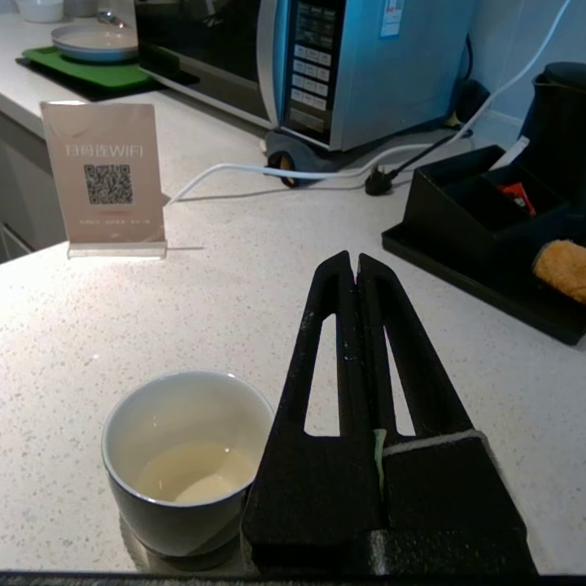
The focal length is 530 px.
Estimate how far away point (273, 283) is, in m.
0.55
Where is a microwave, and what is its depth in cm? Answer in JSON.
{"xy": [334, 70], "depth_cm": 68.8}
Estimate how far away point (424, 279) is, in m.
0.58
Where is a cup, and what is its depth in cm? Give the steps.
Location: (190, 426)
Opposite edges: (152, 553), (202, 371)
Size in the image = sqrt((202 - 152)^2 + (553 - 371)^2) = 189 px
Actual size: about 10.1 cm
Distance = focal length * actual size / size in the image = 530 * 10.1 / 189 = 28.3 cm
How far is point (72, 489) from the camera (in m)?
0.35
